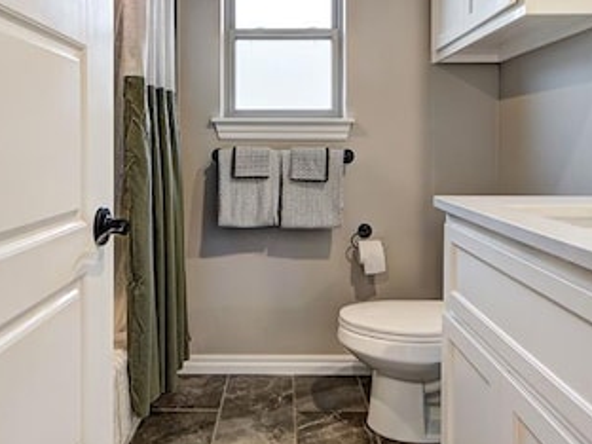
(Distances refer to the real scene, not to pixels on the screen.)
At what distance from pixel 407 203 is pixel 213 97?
3.32 ft

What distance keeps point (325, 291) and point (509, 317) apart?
4.59 feet

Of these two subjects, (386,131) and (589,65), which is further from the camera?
(386,131)

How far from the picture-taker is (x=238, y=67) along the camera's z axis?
8.16ft

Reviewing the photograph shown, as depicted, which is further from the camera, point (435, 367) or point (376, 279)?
point (376, 279)

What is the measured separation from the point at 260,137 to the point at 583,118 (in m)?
1.27

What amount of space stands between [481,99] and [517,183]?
43 centimetres

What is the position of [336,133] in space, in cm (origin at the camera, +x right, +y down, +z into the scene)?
(18, -41, 242)

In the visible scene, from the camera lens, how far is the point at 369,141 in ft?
8.03

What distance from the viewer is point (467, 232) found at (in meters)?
1.37

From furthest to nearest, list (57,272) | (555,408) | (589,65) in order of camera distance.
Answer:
(589,65)
(555,408)
(57,272)

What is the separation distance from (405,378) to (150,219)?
1056 mm

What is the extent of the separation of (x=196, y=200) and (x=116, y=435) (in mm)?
1021

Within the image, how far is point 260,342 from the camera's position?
8.31ft

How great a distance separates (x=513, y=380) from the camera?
1134 millimetres

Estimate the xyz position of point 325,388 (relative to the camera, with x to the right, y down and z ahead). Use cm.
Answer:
(12, 71, 244)

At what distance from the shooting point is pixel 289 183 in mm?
2378

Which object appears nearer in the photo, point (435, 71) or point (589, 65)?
point (589, 65)

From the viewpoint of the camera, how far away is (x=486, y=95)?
243 centimetres

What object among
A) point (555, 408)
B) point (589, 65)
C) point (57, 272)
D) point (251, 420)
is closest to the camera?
point (57, 272)

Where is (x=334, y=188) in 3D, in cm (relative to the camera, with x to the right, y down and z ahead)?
(17, -16, 238)

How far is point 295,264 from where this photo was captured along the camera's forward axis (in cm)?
250

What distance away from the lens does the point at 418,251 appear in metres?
2.51
